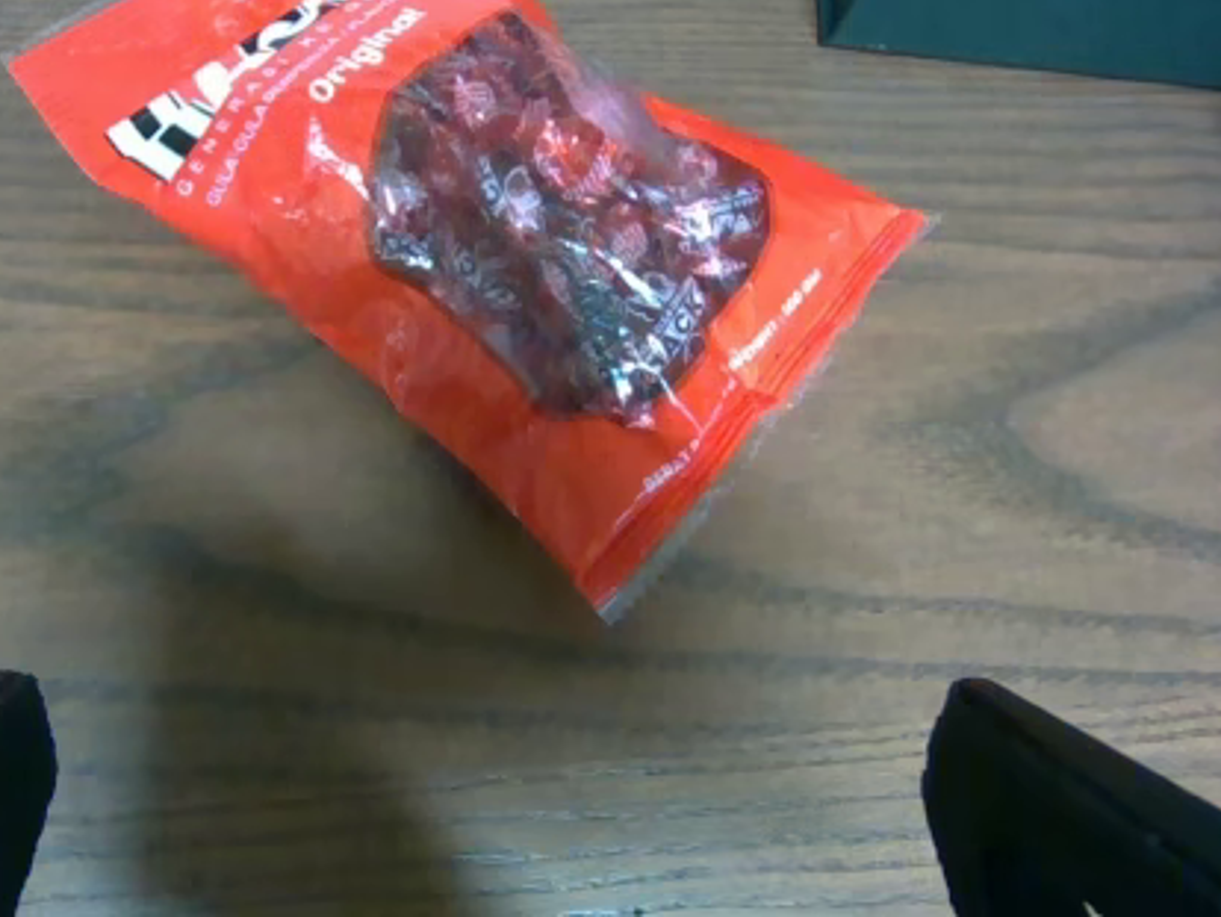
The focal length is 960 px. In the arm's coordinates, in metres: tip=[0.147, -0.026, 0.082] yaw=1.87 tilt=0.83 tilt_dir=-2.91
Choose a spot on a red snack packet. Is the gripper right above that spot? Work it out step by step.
Red snack packet: at (582, 266)
Going straight down, the gripper lands at: (439, 739)
Gap right in the image ~ 0.023 m
Gap up in the image ~ 0.083 m
Image right, in the arm's axes = (cos(yaw), sin(yaw)) = (cos(1.87), sin(1.87)) = (-0.295, 0.956)
Image up, in the arm's axes = (-sin(yaw), cos(yaw)) = (-0.956, -0.295)
Move = gap right * image right + gap up * image up = 0.023 * (-0.295, 0.956) + 0.083 * (-0.956, -0.295) = (-0.086, -0.002) m
Target = tip + move = (0.147, -0.026) + (-0.086, -0.002) = (0.061, -0.028) m
Length of the move = sqrt((-0.086)**2 + (-0.002)**2) = 0.086 m
Lined up (within 0.02 m)? 0.086 >= 0.02, so no
